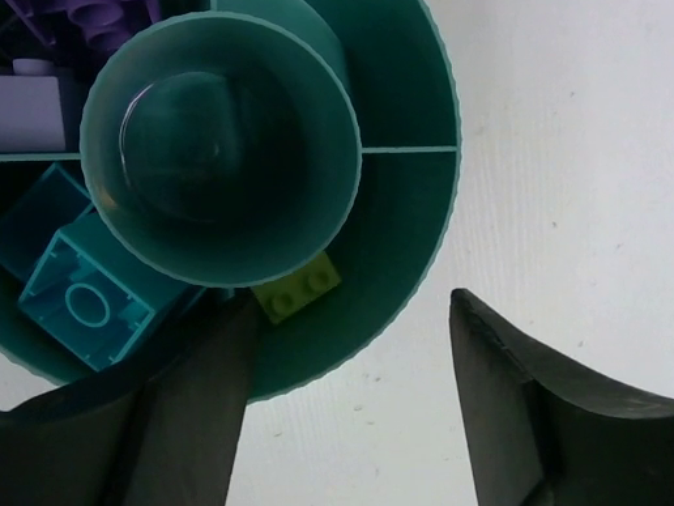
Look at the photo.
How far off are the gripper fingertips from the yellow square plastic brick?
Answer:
Roughly 4.0 cm.
